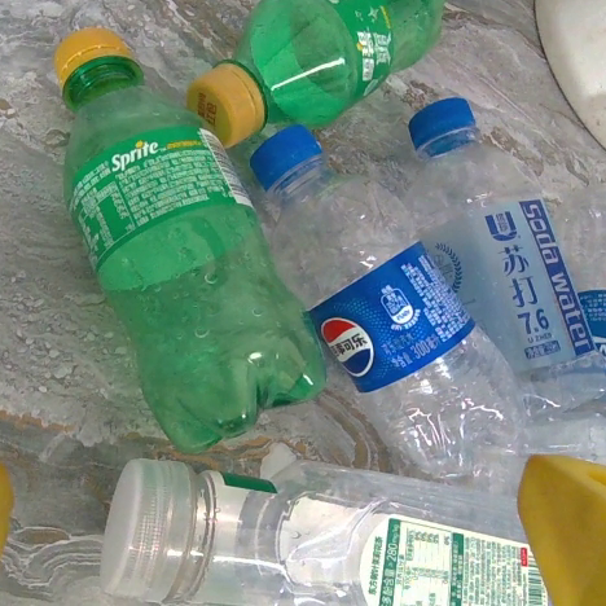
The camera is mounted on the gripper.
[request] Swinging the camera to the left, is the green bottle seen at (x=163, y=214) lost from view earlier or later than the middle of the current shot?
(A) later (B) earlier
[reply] A
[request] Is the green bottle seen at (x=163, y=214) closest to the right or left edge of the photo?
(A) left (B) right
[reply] A
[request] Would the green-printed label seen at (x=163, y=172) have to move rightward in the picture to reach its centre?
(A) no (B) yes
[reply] B
